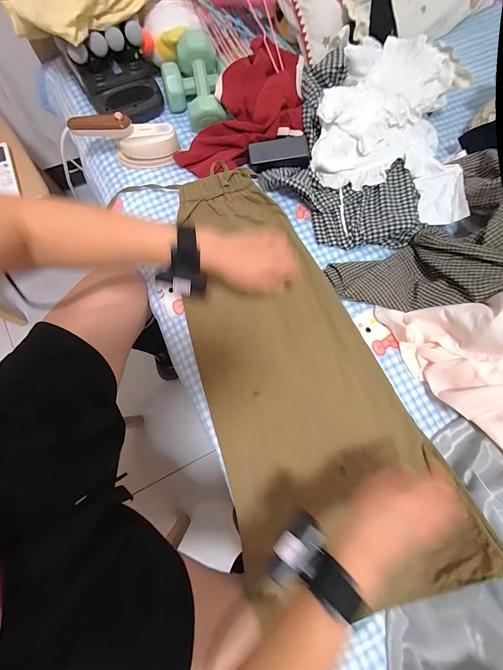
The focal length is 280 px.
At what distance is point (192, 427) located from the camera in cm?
90.5

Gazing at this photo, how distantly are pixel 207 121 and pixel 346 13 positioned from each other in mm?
394

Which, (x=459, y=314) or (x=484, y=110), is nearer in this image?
(x=459, y=314)

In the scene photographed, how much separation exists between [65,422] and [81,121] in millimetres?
554

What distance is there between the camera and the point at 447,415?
1.690ft

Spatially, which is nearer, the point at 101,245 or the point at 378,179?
the point at 101,245

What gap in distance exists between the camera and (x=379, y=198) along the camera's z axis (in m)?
0.59

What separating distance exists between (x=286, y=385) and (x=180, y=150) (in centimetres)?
56.0

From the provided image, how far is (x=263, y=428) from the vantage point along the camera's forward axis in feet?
1.60

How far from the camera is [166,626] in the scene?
39.4cm

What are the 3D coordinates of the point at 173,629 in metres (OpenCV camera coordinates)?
(-0.110, 0.414, 0.393)

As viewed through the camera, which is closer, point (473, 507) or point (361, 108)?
point (473, 507)

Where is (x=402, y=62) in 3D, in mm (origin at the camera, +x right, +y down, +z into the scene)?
(311, -560, 579)

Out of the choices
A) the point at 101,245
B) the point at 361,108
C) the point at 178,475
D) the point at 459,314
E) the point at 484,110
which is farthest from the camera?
the point at 178,475

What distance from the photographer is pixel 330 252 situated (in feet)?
1.96

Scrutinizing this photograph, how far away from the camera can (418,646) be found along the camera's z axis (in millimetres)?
409

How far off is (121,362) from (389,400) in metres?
0.51

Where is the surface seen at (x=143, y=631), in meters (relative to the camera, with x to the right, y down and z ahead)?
(-0.148, 0.404, 0.383)

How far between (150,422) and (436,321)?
839 millimetres

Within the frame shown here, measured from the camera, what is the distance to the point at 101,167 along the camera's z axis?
24.93 inches

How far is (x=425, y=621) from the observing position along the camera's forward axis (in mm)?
413

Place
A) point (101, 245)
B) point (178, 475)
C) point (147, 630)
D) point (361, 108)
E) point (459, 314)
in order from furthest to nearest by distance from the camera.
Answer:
point (178, 475) > point (361, 108) > point (459, 314) > point (147, 630) > point (101, 245)

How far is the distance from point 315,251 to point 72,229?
44.6 cm
